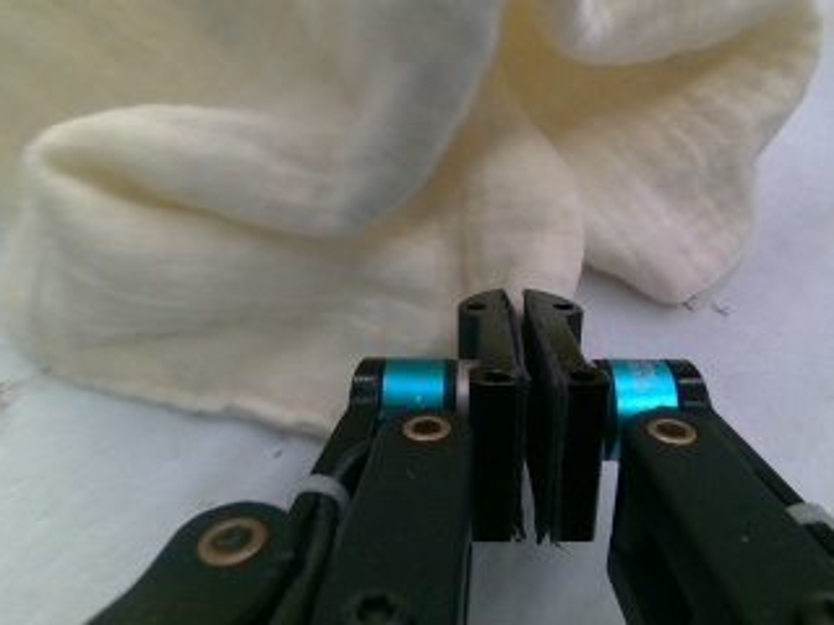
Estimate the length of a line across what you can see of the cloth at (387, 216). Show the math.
True size ≈ 17.1 cm
Edge pixels: (1, 216), (751, 216)
Apparent size = 751 − 1 = 750 px
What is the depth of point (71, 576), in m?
0.097
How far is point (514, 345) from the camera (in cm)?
8.5
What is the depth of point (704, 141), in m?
0.112
